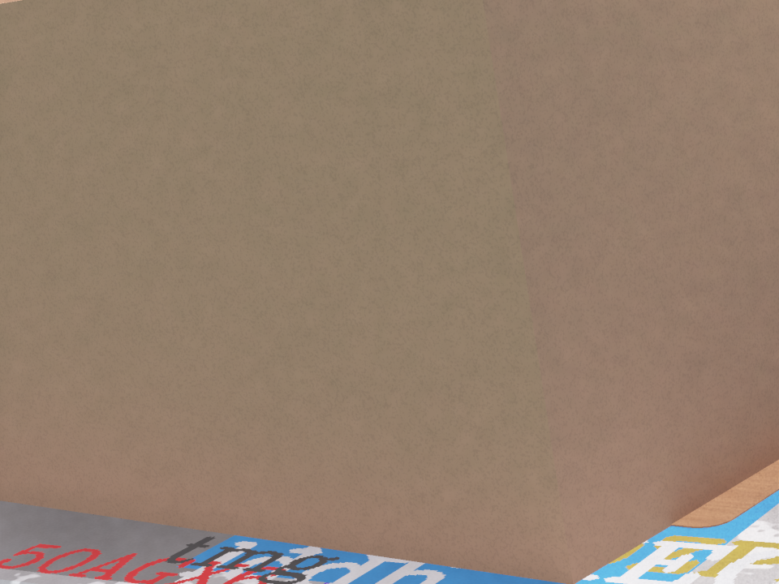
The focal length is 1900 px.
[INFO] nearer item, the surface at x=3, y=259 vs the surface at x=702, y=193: The surface at x=702, y=193
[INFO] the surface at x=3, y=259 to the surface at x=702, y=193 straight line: 236 millimetres
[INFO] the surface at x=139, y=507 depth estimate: 615 millimetres
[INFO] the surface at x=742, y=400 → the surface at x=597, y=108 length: 107 millimetres
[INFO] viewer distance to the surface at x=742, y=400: 554 millimetres
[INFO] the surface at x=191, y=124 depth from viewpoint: 550 millimetres
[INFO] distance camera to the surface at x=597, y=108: 501 millimetres
